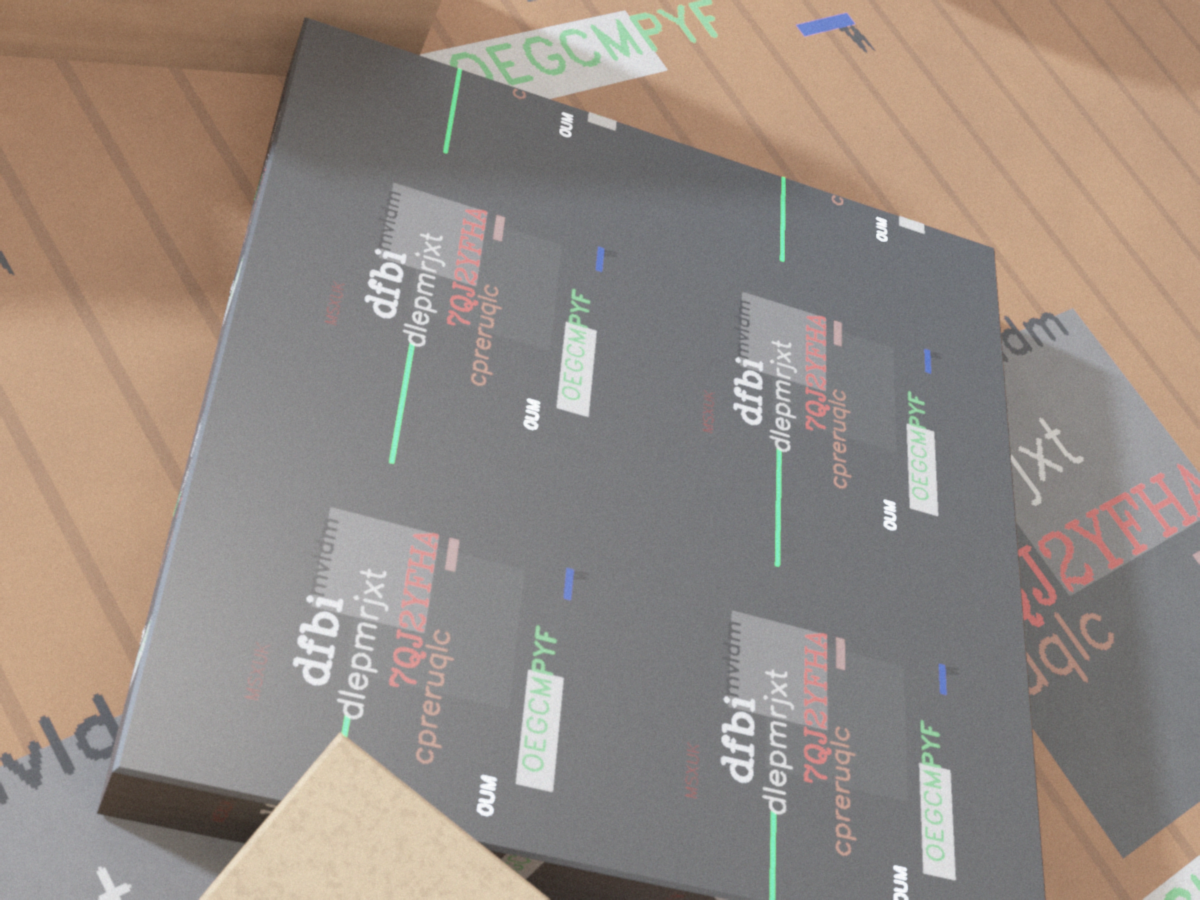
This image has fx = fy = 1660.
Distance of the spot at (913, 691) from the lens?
32.5 centimeters.
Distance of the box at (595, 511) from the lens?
31.9 centimeters.
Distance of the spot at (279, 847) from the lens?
22.6 centimeters.
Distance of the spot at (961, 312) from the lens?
38.6 centimeters.
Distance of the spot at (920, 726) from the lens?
32.1 centimeters.
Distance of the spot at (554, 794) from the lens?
28.5 centimeters.
